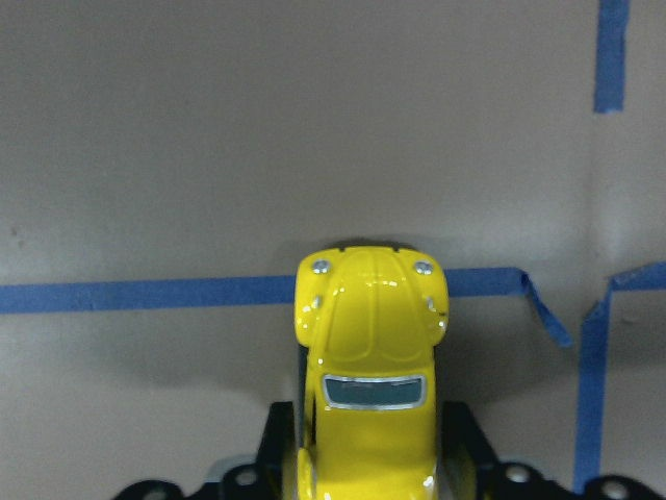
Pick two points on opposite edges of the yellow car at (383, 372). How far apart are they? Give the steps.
Actual size ≈ 3.9 cm
Edge pixels: (305, 372), (434, 372)
Size in pixels = 434 − 305 = 129 px
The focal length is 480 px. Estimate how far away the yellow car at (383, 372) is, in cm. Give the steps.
Depth = focal length × actual size / size in pixels = 480 × 3.9 / 129 = 14.5 cm
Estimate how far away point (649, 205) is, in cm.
17.0
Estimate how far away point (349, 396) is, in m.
0.141
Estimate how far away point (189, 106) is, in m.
0.160
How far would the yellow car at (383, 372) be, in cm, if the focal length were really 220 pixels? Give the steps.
Depth = focal length × actual size / size in pixels = 220 × 3.9 / 129 = 6.7 cm
